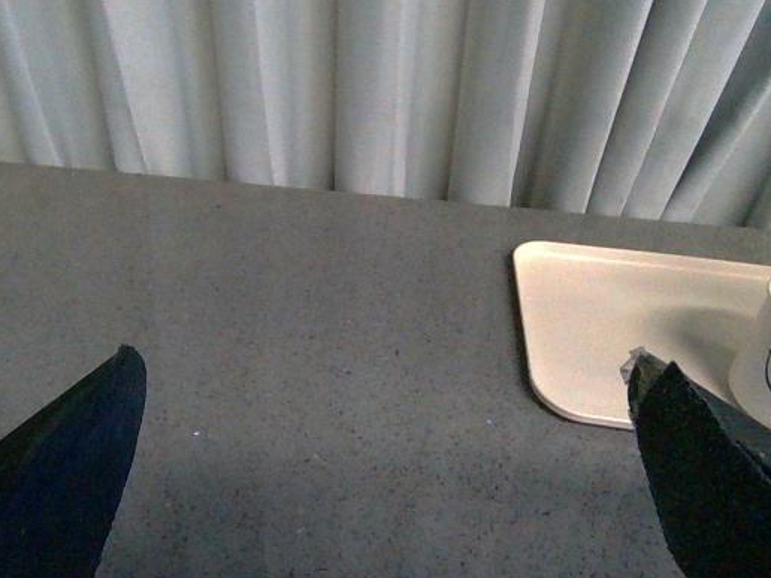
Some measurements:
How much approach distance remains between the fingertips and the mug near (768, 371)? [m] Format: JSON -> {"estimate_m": 0.221}
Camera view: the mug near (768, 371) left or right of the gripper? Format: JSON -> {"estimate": "right"}
